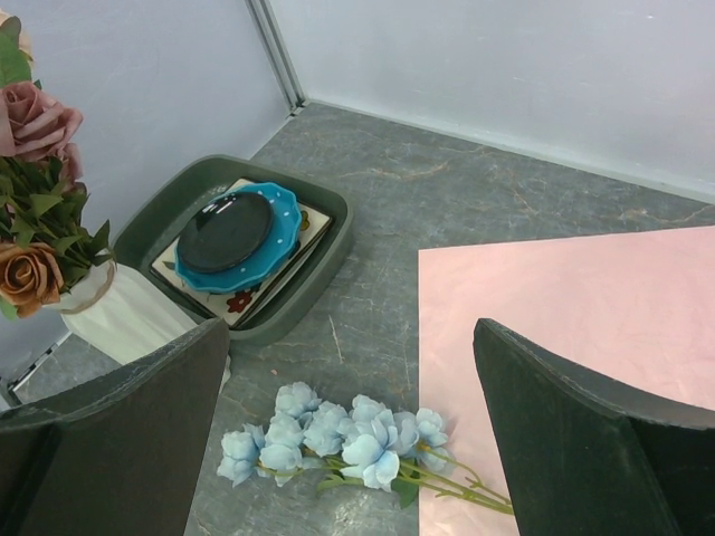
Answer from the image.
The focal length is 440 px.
What's the 3D distance pixel x=587, y=197 to pixel x=41, y=198, in meters? About 0.599 metres.
From where the camera is, is pixel x=440, y=437 the more distant one compared to pixel x=587, y=197? No.
Please estimate how far pixel x=369, y=392 lies from pixel x=617, y=251. I need it in meters. About 0.343 metres.
Roughly how far is pixel x=268, y=283 from pixel x=440, y=437 in the actual scene, in meters? About 0.290 metres.
How much distance separates the camera from pixel x=617, y=251, in meters? About 0.525 metres.
farther from camera: pixel x=369, y=392 or pixel x=268, y=283? Pixel x=268, y=283.
Camera-to-pixel x=353, y=328 range, in meters? About 0.551 metres.
